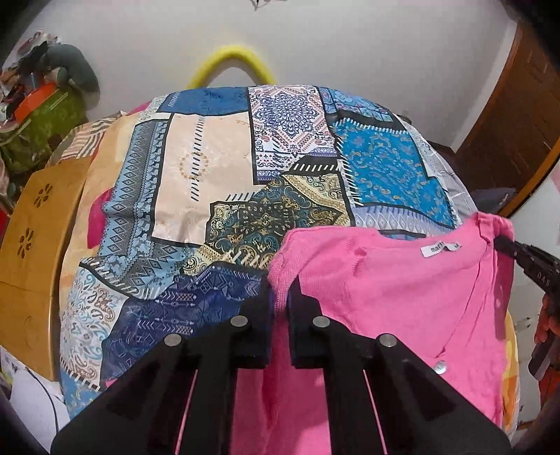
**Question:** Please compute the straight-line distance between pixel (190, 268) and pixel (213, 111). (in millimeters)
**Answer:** 349

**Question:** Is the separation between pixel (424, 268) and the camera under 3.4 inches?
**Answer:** no

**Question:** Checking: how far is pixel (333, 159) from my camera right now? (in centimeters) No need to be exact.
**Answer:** 35

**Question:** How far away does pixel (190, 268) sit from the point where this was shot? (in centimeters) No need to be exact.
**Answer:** 25

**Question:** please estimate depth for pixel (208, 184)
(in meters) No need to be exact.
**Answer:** 0.35

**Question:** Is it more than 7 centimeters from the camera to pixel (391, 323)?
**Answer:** yes

